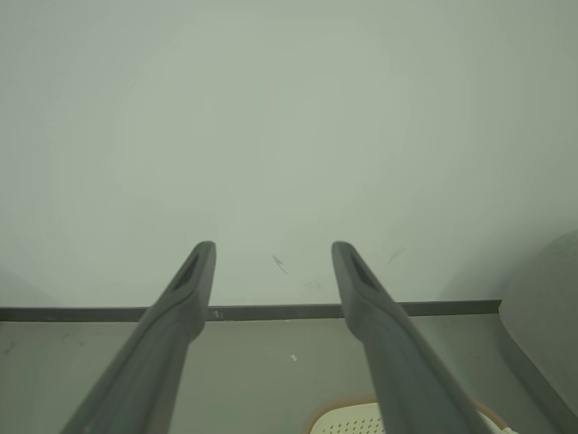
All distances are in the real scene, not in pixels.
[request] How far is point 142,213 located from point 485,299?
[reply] 0.817 m
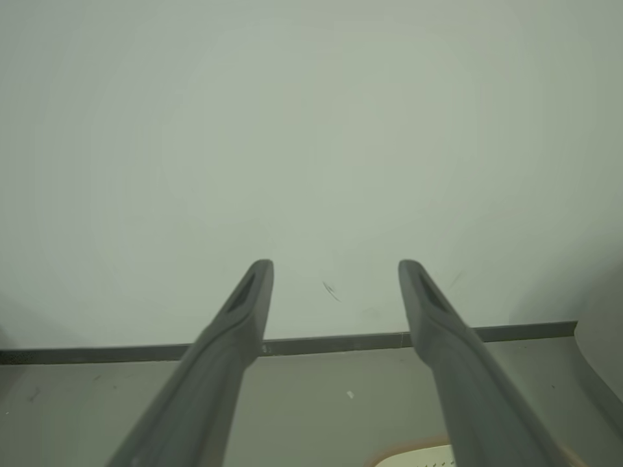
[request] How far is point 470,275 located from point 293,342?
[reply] 0.392 m
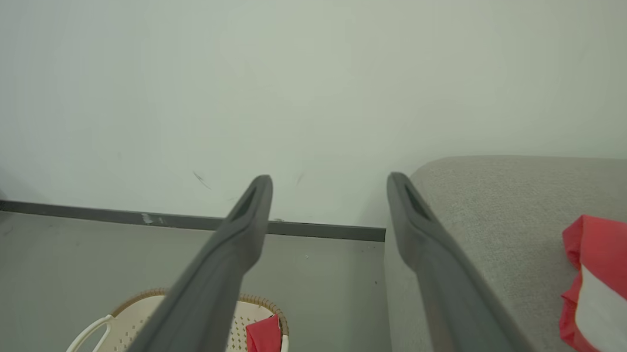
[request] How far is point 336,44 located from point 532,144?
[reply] 0.407 m
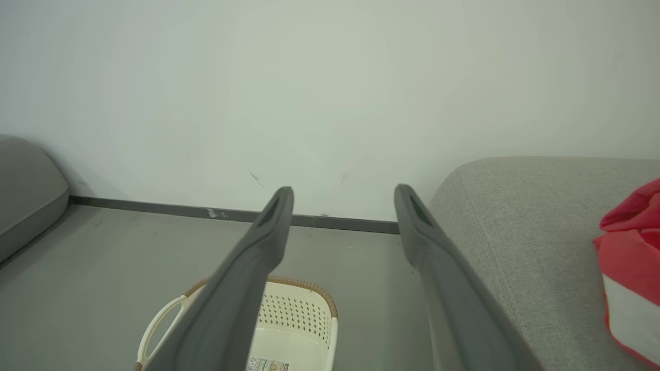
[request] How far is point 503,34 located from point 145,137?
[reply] 0.866 m
